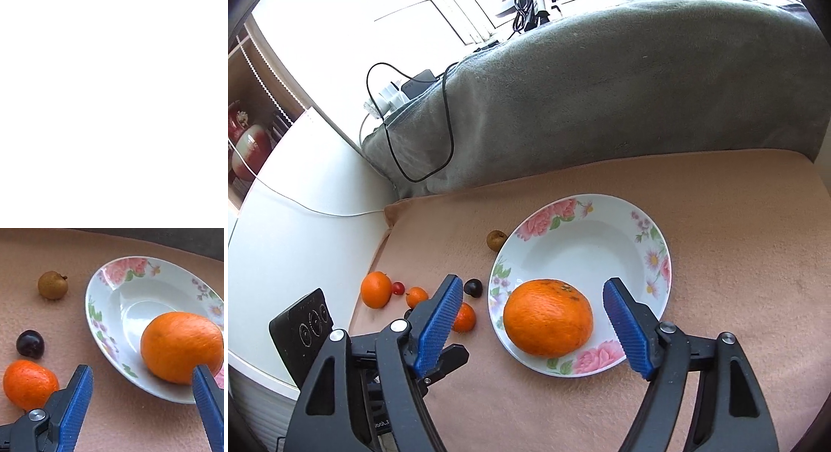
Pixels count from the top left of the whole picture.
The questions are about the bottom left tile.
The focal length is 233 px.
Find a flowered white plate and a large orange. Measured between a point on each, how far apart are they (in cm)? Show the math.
Flowered white plate: pixel (117, 285), depth ≈ 24.4 cm
Large orange: pixel (181, 348), depth ≈ 16.1 cm
Gap in the image plane ≈ 7.5 cm
Depth gap = 24.4 - 16.1 = 8.3 cm
Total distance = √(gap in the image plane² + depth gap²) = √(7.5² + 8.3²) = 11.2 cm
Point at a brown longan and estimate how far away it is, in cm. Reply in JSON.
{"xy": [53, 285], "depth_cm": 20.7}
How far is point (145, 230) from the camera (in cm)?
31.5
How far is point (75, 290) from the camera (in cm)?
23.8
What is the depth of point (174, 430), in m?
0.175
